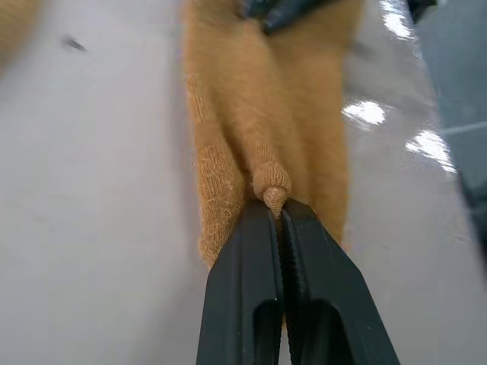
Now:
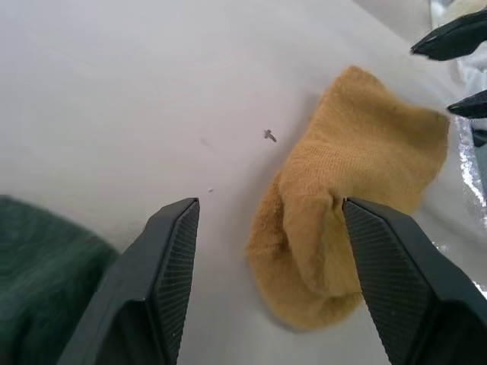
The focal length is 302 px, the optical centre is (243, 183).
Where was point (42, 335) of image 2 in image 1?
on the gripper
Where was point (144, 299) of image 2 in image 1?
on the gripper
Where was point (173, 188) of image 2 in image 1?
out of view
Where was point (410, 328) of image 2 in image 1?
on the gripper
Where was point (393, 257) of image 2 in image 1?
on the gripper
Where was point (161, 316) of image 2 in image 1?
on the gripper
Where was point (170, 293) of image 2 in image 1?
on the gripper
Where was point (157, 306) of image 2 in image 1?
on the gripper
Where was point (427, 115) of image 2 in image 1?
out of view
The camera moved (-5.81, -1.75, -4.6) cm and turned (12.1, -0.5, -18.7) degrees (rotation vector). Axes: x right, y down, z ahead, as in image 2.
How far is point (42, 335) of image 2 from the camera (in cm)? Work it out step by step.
In image 1: it moves with the camera, so can't triangulate
Depth by eye ~ 6.8 cm
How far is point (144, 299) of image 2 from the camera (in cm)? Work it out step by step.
In image 1: it moves with the camera, so can't triangulate
Depth by eye ~ 5.6 cm
